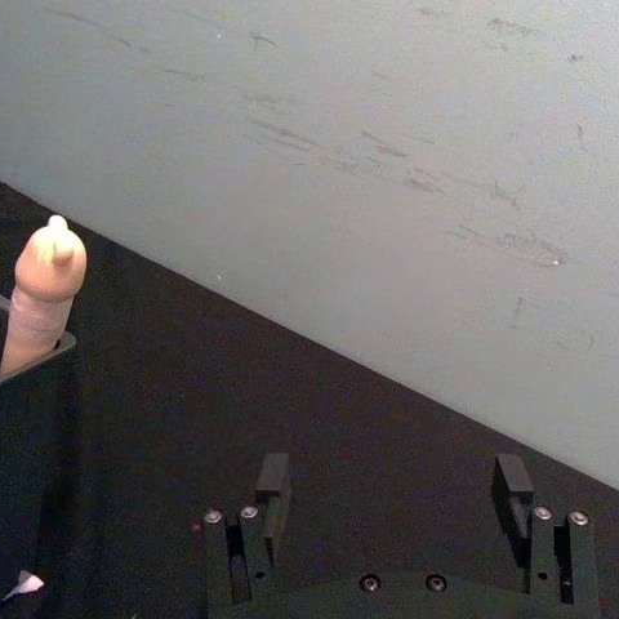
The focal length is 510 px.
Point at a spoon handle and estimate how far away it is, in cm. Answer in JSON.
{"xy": [48, 290], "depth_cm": 14.1}
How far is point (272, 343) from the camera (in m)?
0.431
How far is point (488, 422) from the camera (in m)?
0.446
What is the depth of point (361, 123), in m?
0.388
